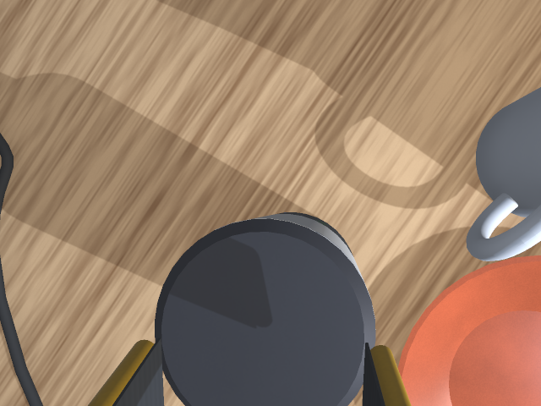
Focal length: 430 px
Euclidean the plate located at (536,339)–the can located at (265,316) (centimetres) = 17
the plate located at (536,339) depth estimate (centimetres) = 22
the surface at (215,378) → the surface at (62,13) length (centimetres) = 24
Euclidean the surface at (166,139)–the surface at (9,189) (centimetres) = 10
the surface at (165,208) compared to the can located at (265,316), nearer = can located at (265,316)
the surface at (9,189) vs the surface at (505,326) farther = surface at (9,189)
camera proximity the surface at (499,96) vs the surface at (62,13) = surface at (499,96)
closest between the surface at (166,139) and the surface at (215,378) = surface at (215,378)
